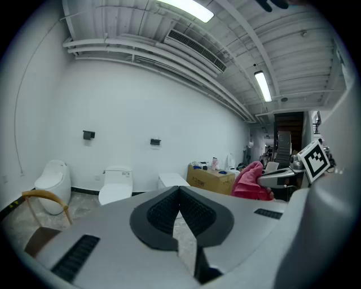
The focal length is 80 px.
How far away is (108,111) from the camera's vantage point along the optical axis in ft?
3.61

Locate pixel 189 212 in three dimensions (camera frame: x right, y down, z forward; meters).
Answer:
(0.012, 0.075, 0.081)

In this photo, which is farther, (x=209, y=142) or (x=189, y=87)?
(x=209, y=142)

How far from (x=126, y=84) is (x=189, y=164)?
1996 mm

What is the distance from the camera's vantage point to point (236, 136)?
2.84 m

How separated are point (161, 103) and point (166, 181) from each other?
1.37m

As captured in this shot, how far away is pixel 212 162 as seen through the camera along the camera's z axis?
1640mm

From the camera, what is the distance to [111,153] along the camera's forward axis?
1178mm

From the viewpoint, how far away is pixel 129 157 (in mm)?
1318

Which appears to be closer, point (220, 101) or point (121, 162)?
point (121, 162)

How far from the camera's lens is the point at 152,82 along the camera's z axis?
4.547 feet

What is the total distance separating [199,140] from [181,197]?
1.95 m

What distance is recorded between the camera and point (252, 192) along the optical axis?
7.00 inches

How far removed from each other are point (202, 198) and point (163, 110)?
5.431 feet

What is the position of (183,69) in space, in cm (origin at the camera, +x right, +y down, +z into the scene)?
(8.4, -149.4, 132.2)

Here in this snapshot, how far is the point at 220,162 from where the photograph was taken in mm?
2416

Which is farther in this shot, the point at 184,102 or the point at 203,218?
the point at 184,102
